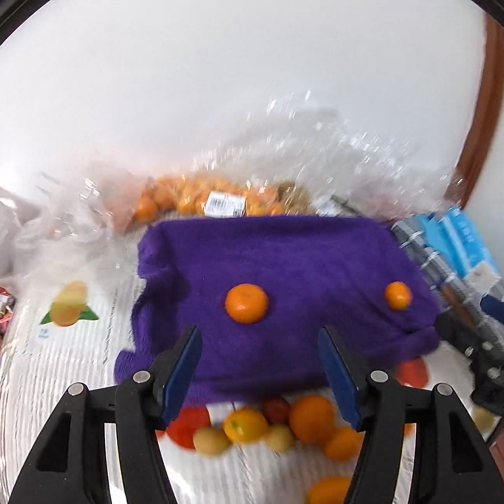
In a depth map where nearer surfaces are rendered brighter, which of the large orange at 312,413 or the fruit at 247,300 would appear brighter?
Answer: the large orange
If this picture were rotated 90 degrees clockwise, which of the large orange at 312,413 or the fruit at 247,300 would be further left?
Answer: the large orange
